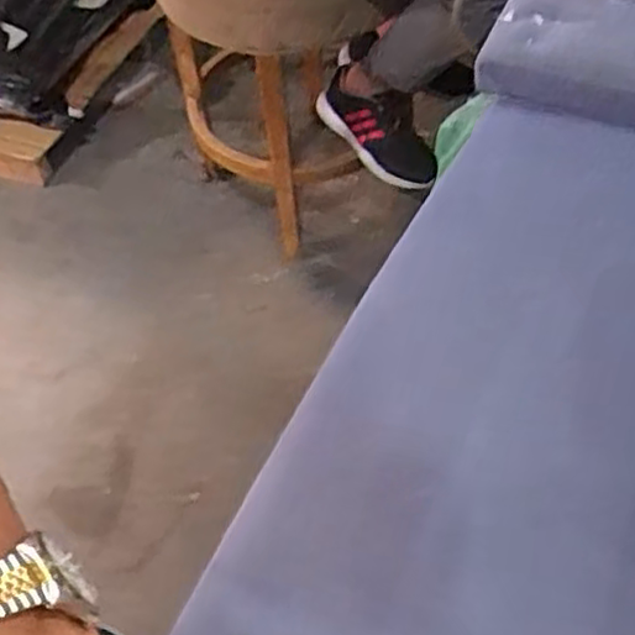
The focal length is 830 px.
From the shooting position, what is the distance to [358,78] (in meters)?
1.463

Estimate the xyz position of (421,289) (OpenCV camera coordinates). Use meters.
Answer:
(0.082, -0.021, 0.652)

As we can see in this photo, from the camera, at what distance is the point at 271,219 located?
1.752 metres

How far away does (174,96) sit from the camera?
2.098 meters

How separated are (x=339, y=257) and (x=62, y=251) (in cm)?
60.3

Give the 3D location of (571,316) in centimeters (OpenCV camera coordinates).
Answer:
(18.7, 0.0, 60.6)

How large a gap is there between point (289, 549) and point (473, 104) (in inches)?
27.30

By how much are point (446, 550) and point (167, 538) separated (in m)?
0.892

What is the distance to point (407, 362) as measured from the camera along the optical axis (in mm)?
629

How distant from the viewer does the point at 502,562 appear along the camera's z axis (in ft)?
1.729

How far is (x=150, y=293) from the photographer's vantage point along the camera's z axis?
68.36 inches

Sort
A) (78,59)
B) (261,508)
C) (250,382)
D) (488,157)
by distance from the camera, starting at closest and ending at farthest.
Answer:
(261,508)
(488,157)
(250,382)
(78,59)

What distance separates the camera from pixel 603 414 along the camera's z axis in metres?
0.571

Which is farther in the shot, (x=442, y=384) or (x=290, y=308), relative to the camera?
(x=290, y=308)

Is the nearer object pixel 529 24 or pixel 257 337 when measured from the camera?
pixel 529 24

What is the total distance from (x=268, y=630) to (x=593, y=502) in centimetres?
22.7

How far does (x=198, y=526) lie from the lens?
1351 mm

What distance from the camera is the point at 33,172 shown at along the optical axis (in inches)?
74.85

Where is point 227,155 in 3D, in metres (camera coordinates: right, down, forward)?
(-0.167, -0.303, 1.581)

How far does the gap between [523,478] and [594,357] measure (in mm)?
104

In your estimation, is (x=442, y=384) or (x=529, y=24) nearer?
(x=442, y=384)

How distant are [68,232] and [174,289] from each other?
0.975 feet

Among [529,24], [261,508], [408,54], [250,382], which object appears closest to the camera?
[261,508]
